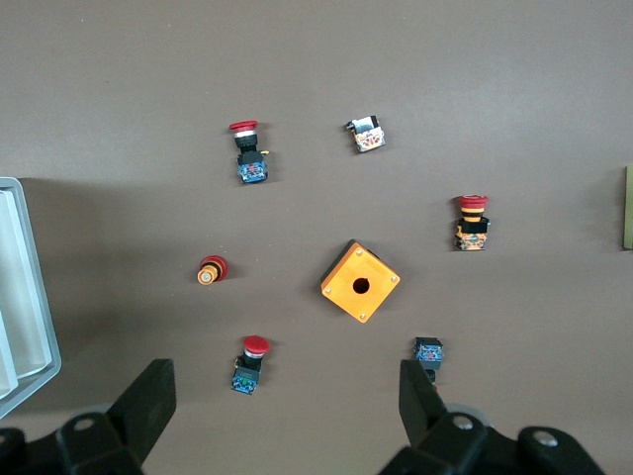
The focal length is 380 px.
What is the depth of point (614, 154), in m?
0.533
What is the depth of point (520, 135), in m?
0.524
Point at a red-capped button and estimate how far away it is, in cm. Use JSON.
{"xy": [255, 345], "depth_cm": 54.1}
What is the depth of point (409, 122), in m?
0.515
